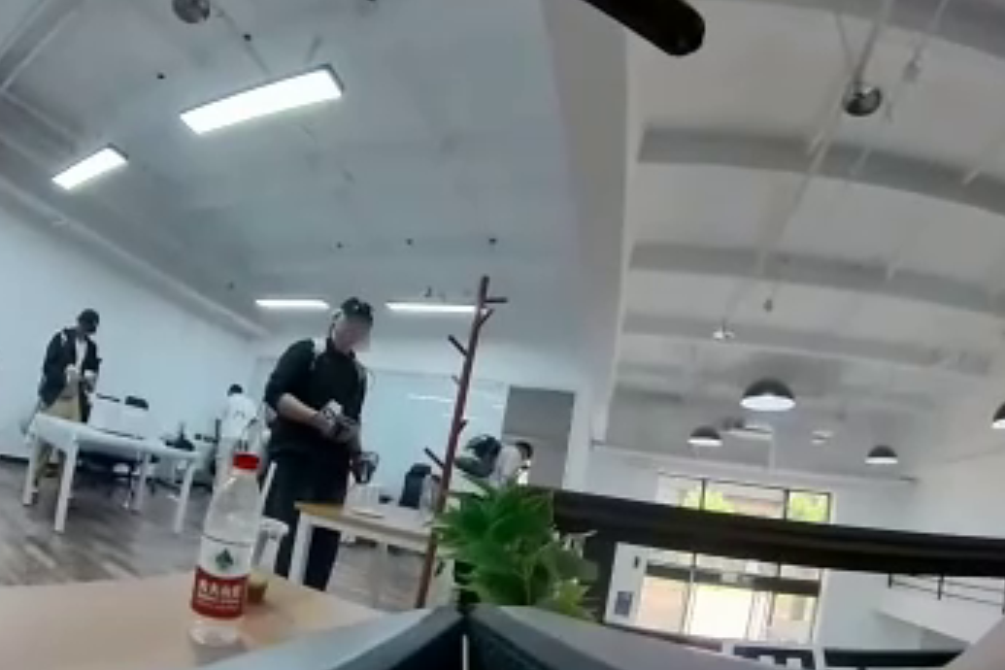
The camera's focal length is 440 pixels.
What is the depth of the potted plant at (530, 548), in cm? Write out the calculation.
Actual span ≈ 18.6 cm
Endpoints: (439, 535), (583, 556)
Span in the image = √((583 − 439)² + (556 − 535)²) = 146 px
Depth = focal length × actual span ÷ span in the image = 440 × 18.6 ÷ 146 = 56.1 cm
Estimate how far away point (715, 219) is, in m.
3.768
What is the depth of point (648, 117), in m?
2.899
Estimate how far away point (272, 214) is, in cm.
496.6
